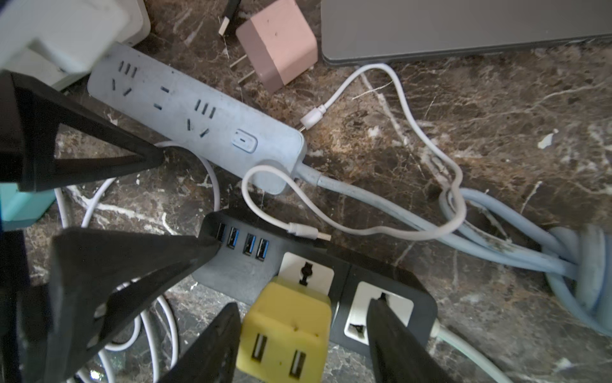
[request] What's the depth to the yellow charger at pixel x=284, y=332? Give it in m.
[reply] Its depth is about 0.092 meters.
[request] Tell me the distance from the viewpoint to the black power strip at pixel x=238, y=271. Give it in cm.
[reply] Maybe 14.3 centimeters.
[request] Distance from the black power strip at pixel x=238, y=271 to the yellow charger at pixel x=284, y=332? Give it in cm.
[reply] approx 6.2 centimeters
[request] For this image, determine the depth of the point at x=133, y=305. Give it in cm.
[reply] That's 10.7 centimeters.
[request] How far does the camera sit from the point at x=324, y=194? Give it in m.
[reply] The depth is 0.166 meters.
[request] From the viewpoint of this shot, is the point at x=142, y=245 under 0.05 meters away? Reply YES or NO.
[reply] NO
